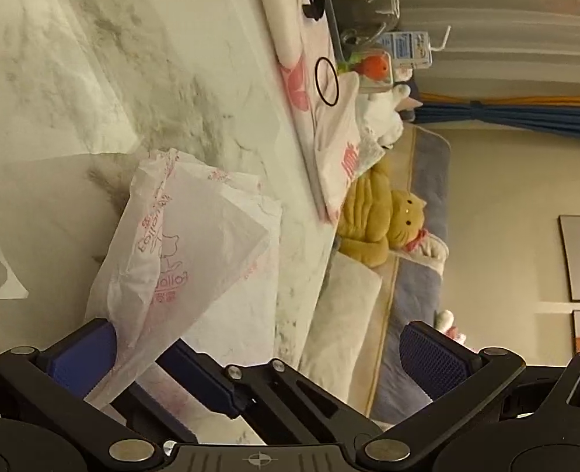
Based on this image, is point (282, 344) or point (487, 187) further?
point (487, 187)

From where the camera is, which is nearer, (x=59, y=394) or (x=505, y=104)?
(x=59, y=394)

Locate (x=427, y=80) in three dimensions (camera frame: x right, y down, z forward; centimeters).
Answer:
(77.8, -85.4, 223.7)

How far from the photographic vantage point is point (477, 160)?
218.3 centimetres

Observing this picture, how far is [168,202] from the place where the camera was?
160 mm

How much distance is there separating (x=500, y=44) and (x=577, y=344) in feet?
4.942

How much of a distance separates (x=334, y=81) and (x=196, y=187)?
1.115ft

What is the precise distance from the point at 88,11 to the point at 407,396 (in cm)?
139.8

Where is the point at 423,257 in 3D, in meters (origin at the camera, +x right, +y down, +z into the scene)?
(0.536, 0.087, 1.691)

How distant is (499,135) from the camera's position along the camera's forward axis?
7.400 feet

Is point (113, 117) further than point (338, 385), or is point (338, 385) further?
point (338, 385)

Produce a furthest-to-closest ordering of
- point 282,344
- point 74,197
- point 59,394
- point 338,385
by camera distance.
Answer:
point 338,385 → point 282,344 → point 74,197 → point 59,394

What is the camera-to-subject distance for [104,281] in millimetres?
146

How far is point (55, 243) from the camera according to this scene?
145 mm

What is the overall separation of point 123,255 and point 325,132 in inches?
11.83

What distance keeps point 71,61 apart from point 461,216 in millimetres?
2075

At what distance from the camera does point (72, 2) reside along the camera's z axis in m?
0.137

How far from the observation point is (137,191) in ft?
0.514

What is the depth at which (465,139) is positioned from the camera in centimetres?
229.4

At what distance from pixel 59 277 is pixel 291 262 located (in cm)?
25.8

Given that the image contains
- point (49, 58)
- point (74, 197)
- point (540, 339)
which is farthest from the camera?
point (540, 339)

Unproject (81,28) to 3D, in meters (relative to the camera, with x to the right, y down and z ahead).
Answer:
(-0.082, -0.082, 0.144)

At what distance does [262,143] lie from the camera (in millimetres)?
316
